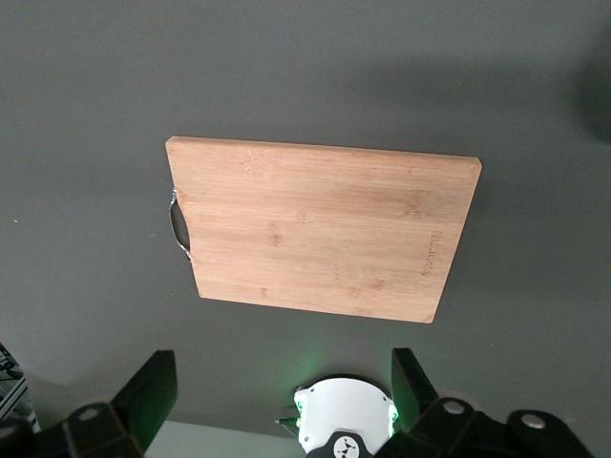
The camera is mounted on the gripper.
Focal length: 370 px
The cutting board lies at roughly 0.433 meters from the camera.
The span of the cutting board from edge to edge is 0.324 meters.
